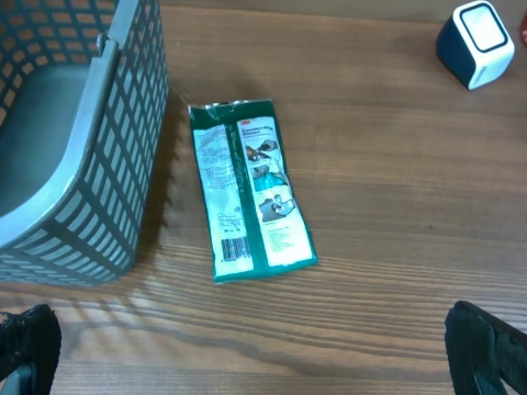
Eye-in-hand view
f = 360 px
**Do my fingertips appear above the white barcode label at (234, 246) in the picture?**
no

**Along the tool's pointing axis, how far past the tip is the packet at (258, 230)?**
34.4 cm

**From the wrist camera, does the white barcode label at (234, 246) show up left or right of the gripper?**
left

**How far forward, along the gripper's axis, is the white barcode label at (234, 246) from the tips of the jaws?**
32.5 cm

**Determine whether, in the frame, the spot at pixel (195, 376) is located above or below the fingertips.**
below

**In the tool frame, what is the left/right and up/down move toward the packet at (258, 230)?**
0.4 cm left; 18.0 cm down

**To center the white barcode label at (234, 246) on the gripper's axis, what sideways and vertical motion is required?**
3.5 cm left; 19.3 cm down

